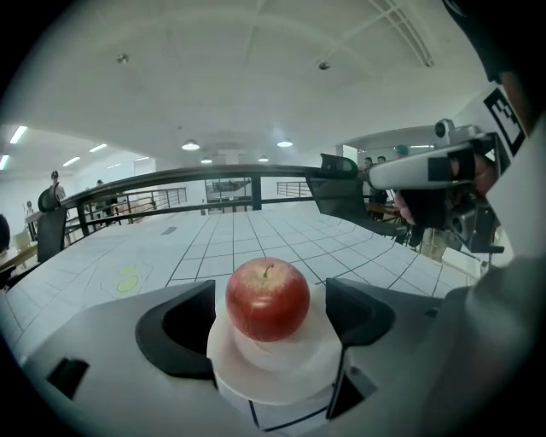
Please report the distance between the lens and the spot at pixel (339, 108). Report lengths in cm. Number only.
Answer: 278.4
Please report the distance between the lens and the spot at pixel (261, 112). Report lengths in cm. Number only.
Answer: 353.4
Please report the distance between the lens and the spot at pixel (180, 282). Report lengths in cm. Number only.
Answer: 17.6
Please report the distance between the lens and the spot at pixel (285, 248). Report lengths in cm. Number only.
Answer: 29.5
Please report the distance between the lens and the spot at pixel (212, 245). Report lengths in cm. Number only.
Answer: 31.1
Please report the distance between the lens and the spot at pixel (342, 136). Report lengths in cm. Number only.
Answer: 315.5
